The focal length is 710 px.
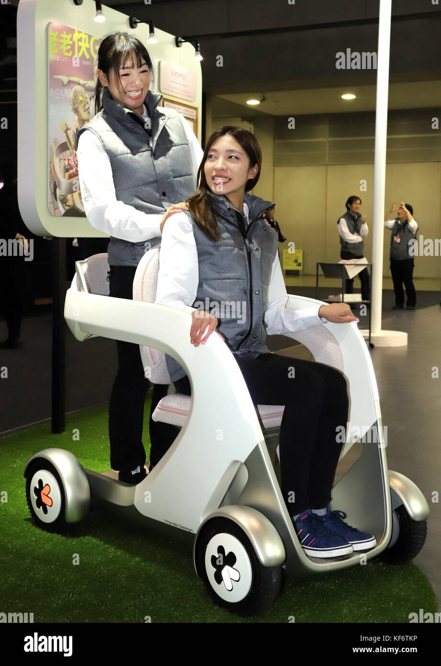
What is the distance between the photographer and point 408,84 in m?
10.4

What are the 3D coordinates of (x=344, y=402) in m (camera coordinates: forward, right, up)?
(1.89, 0.33, -0.18)

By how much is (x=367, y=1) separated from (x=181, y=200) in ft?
23.4

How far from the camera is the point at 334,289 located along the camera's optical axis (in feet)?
41.7

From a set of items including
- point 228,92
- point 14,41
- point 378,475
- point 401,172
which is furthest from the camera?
point 401,172

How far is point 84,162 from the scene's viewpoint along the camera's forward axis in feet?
6.97

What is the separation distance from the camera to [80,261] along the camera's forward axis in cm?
238

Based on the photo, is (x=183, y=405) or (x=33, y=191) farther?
(x=33, y=191)

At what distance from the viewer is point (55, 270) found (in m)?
3.36

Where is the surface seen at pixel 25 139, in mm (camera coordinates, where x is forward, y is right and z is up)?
(3105, -849, 842)

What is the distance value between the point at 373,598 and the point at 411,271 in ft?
25.7

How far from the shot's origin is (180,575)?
6.37 ft

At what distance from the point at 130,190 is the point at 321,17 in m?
7.29

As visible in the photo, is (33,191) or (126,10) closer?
(33,191)

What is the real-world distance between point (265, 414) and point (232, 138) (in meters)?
0.76

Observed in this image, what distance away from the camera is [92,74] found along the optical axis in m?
3.37

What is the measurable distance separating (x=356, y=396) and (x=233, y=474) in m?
0.46

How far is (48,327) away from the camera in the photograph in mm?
6961

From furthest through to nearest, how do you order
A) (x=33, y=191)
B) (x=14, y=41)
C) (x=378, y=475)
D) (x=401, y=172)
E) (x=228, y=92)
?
(x=401, y=172) > (x=228, y=92) > (x=14, y=41) > (x=33, y=191) > (x=378, y=475)

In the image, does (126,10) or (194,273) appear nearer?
(194,273)

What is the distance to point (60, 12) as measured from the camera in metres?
3.13

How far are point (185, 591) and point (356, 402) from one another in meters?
0.69

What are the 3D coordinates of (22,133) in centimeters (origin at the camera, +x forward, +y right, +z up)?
(311, -86, 87)
